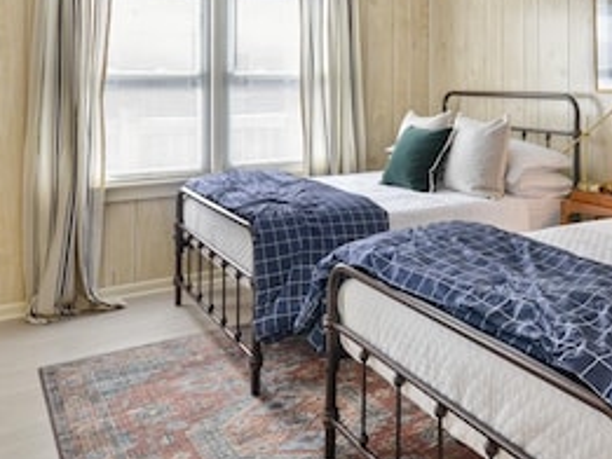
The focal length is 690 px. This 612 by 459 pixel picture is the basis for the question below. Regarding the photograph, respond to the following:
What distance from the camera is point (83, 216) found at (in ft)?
14.2

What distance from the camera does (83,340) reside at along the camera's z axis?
157 inches

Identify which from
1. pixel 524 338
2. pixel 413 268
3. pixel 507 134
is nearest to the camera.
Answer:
pixel 524 338

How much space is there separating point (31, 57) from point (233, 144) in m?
1.32

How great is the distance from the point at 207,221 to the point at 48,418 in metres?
1.18

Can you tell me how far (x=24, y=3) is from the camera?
4176mm

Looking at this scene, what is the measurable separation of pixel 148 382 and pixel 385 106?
2765 millimetres

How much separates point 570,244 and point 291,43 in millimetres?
2884

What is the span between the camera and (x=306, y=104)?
4.88m

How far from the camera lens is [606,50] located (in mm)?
3601

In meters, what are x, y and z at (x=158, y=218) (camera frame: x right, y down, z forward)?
(-0.91, -0.10, 4.72)

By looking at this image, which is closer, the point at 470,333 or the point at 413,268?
the point at 470,333

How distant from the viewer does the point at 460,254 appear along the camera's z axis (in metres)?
2.26

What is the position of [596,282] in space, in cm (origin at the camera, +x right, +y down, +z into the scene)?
(85, 15, 192)

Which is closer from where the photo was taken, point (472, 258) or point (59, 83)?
point (472, 258)

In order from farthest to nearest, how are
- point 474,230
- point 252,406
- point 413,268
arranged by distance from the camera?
point 252,406
point 474,230
point 413,268

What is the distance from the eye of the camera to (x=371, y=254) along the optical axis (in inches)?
93.7

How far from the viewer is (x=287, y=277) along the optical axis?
122 inches

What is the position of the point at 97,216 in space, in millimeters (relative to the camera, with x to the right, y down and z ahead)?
(-1189, -110, 4373)

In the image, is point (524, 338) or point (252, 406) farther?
point (252, 406)

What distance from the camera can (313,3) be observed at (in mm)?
4744

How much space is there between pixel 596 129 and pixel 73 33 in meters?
3.11

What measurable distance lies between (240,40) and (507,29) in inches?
72.5
